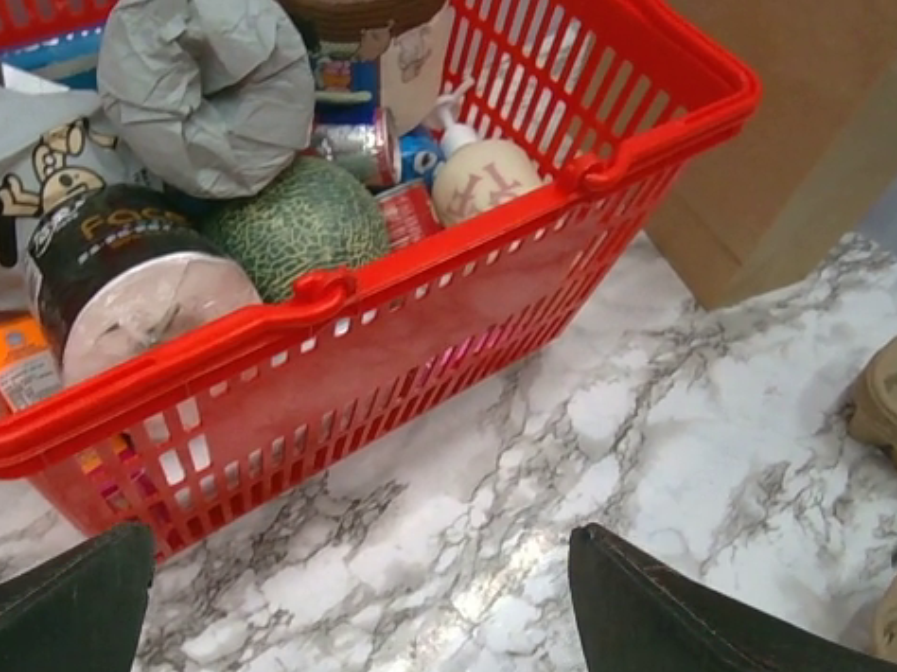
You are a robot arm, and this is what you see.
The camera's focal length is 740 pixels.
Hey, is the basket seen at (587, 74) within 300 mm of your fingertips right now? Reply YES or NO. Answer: NO
